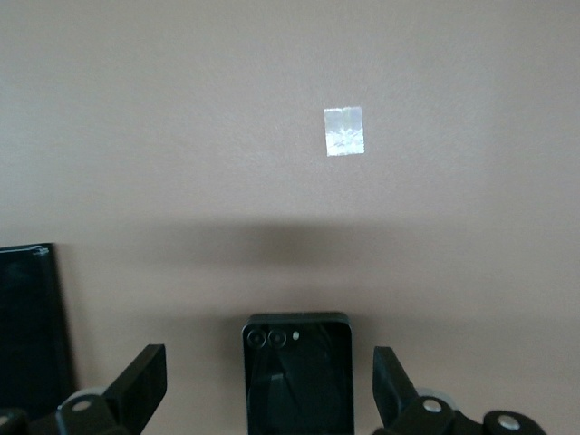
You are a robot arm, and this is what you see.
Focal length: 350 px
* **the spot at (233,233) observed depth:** 0.232m.
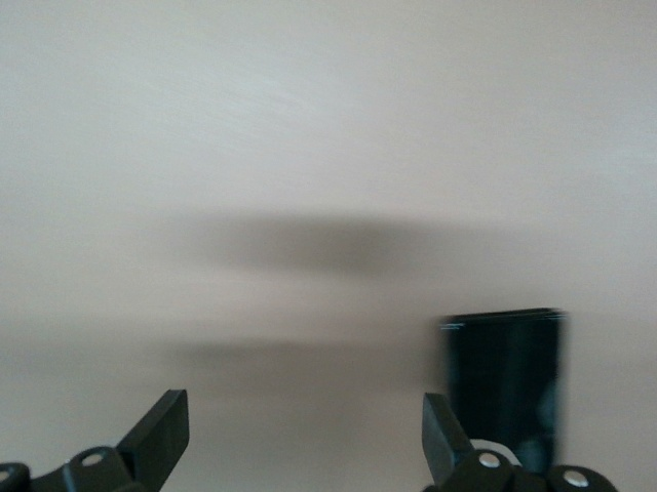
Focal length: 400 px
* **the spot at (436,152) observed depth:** 0.218m.
